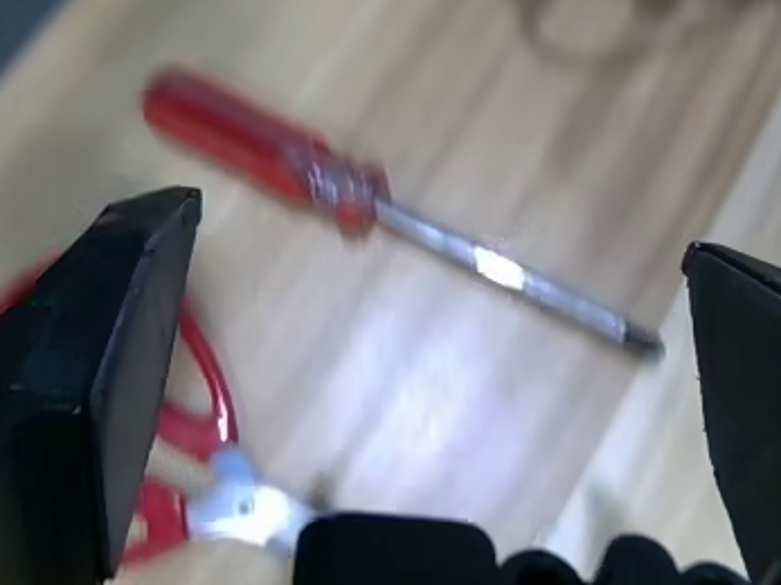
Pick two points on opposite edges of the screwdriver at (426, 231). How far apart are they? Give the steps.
Actual size ≈ 18.3 cm
Endpoints: (146, 89), (660, 350)
Apparent size = √((660 - 146)² + (350 - 89)²) = 576 px
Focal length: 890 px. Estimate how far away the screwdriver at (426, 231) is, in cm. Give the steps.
Distance = focal length · actual size / apparent size = 890 · 18.3 / 576 = 28.3 cm
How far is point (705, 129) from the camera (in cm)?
28.1
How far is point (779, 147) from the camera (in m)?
0.274
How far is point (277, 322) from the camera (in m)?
0.279
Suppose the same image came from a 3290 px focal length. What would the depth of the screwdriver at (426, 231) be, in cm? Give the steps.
Distance = focal length · actual size / apparent size = 3290 · 18.3 / 576 = 104.5 cm
